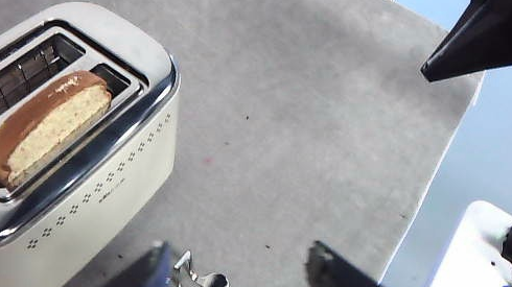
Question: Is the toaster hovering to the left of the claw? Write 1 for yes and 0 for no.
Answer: 1

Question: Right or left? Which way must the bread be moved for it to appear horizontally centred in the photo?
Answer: right

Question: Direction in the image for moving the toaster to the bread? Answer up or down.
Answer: up

